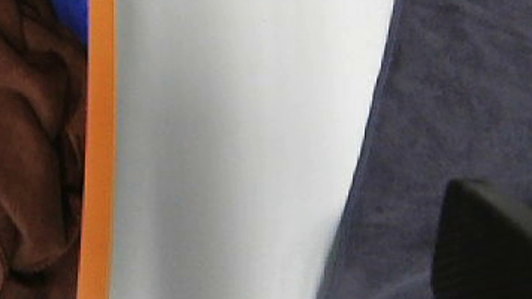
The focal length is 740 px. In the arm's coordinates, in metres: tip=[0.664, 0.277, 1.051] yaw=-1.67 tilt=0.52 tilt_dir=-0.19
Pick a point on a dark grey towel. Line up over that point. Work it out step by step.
Dark grey towel: pixel (514, 82)
Spot straight below the gripper: (130, 179)
Error right in the picture: about 0.240 m
Error up in the picture: about 0.063 m
Picture right, in the arm's axes = (cos(yaw), sin(yaw)) = (cos(-1.67), sin(-1.67)) = (-0.099, -0.995)
Picture up, in the arm's axes = (-sin(yaw), cos(yaw)) = (0.995, -0.099)
Move = error right * picture right + error up * picture up = 0.240 * (-0.099, -0.995) + 0.063 * (0.995, -0.099) = (0.039, -0.245) m
Target = tip + move = (0.664, 0.277) + (0.039, -0.245) = (0.703, 0.032) m
Distance to move = sqrt(0.039^2 + (-0.245)^2) = 0.248 m
Lined up already (within 0.02 m)? 0.248 >= 0.02, so no
